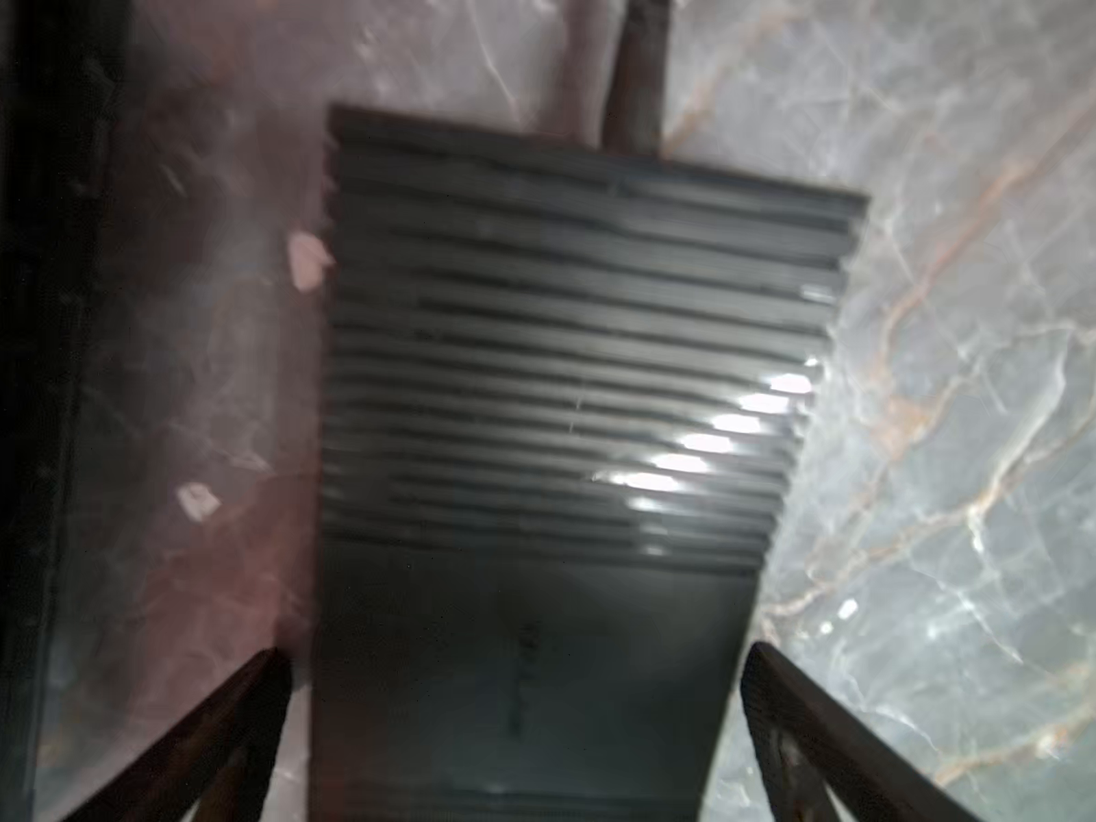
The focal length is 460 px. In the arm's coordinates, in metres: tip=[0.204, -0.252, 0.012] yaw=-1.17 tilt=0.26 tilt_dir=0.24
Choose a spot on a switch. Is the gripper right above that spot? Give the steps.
Switch: pixel (573, 357)
Going straight down, the gripper lands at: (510, 675)
Offset right in the image ≈ 0.006 m
Offset up in the image ≈ 0.063 m
Image right, in the arm's axes = (cos(yaw), sin(yaw)) = (cos(-1.17), sin(-1.17)) = (0.390, -0.921)
Image up, in the arm's axes = (-sin(yaw), cos(yaw)) = (0.921, 0.390)
Move = offset right × image right + offset up × image up = 0.006 × (0.390, -0.921) + 0.063 × (0.921, 0.390) = (0.060, 0.019) m
New position = tip + move = (0.204, -0.252) + (0.060, 0.019) = (0.264, -0.233) m
Distance to move = √(0.060² + 0.019²) = 0.063 m
Lined up (within 0.02 m)? 0.063 ≥ 0.02, so no
